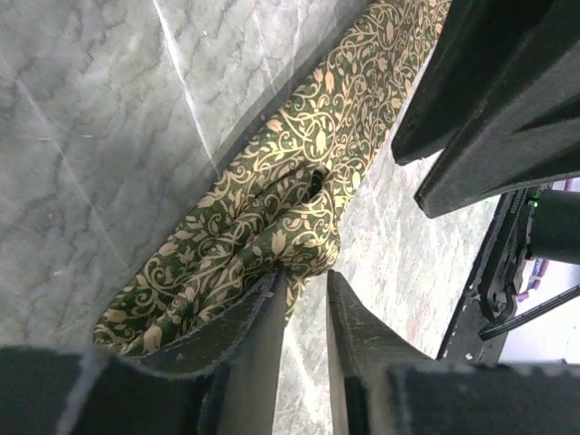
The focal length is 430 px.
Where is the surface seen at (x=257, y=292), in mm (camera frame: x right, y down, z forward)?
(-9, 20, 116)

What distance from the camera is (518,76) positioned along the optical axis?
108 mm

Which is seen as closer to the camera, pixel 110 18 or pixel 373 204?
pixel 110 18

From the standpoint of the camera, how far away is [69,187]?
0.111 m

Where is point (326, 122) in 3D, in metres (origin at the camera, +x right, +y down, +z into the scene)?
(0.014, -0.035, 0.160)

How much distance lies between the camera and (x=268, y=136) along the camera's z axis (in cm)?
14.6

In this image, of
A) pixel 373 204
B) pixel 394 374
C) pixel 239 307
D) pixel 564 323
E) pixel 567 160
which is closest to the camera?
pixel 394 374

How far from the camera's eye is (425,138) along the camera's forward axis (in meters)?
0.157

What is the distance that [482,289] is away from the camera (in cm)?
32.8

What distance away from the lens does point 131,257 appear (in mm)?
125

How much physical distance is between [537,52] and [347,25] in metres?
0.091

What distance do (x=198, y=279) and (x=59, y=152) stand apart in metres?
0.049

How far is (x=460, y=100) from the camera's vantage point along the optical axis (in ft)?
0.485

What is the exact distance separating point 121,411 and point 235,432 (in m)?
0.035

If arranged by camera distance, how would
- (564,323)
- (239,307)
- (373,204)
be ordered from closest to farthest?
(239,307)
(373,204)
(564,323)

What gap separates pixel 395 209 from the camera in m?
0.225

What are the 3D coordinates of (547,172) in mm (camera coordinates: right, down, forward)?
(83, -14, 131)

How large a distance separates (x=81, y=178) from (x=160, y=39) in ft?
0.144

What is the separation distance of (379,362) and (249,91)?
0.342ft

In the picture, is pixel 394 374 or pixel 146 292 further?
pixel 146 292

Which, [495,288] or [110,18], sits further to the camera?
[495,288]

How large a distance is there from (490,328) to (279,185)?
26.7cm

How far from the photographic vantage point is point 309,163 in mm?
157
